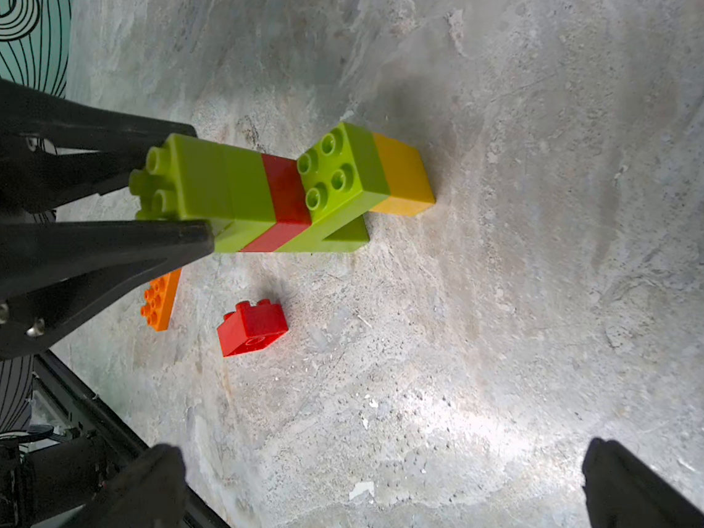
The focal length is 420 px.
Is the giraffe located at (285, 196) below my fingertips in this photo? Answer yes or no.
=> No
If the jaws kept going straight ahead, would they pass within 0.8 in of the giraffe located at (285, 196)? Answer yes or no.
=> No
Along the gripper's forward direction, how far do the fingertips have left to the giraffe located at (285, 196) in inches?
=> ~4.4 in
